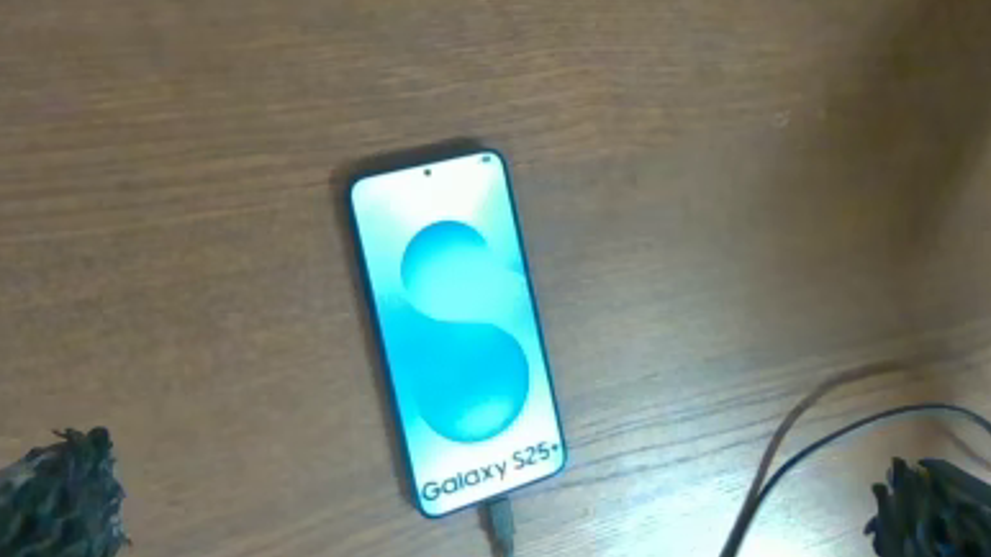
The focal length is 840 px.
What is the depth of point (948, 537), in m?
0.09
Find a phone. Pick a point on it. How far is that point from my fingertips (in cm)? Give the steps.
Where the fingertips would meet: pixel (505, 496), depth ≈ 9.5 cm
Phone: pixel (437, 216), depth ≈ 37.6 cm
Forward = object depth − fingertip depth = 37.6 − 9.5 = 28.1 cm
Right of the fingertips ≈ -3.3 cm
Down from the fingertips ≈ -2.7 cm
Straight-line distance = √(forward² + right² + down²) = √(28.1² + (-3.3)² + (-2.7)²) = 28.4 cm
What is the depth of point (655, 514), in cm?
42.6
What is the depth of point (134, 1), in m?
0.34
